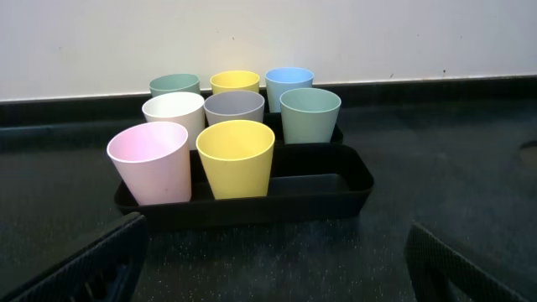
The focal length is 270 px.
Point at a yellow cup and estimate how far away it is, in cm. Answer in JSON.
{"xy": [236, 142], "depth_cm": 30.5}
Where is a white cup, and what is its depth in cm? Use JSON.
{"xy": [176, 107], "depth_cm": 36.6}
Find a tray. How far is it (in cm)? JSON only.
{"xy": [321, 179], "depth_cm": 34.5}
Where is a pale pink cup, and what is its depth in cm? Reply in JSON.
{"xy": [148, 149], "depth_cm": 29.9}
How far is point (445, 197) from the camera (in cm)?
31.4
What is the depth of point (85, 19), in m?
0.431
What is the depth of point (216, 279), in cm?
23.6
